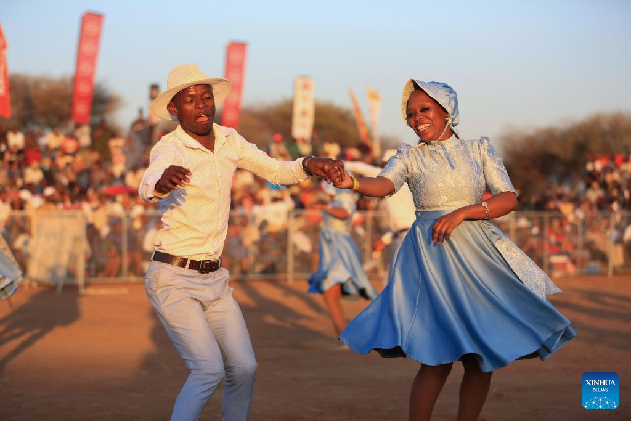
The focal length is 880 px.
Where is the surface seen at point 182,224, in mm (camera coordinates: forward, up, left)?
(5188, -83, 784)

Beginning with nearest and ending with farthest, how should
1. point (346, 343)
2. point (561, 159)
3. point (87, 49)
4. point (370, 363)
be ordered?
point (346, 343) → point (370, 363) → point (87, 49) → point (561, 159)

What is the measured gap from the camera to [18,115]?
167 ft

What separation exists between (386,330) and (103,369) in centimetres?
486

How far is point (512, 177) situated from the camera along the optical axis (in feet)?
169

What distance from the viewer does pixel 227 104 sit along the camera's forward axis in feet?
101

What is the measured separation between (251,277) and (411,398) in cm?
1426

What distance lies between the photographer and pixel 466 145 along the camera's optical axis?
5465mm

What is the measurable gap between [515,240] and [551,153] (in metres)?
29.7

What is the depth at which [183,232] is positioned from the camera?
17.0 ft

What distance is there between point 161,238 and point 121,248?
523 inches

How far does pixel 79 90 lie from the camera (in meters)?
27.4

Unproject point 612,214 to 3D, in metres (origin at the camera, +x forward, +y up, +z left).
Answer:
(21.11, -0.10, -7.11)

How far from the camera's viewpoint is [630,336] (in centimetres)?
1144

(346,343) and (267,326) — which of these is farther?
(267,326)

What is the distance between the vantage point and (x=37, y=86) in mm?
52062

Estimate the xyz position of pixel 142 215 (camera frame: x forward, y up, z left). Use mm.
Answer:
(18156, -101, 3567)

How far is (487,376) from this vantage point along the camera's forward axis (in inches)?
207

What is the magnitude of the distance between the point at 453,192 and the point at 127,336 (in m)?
7.28

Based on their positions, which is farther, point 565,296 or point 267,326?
point 565,296

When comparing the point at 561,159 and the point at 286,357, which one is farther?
the point at 561,159

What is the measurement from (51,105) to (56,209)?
3501 centimetres

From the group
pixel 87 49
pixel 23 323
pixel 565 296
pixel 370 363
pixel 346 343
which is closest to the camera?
pixel 346 343
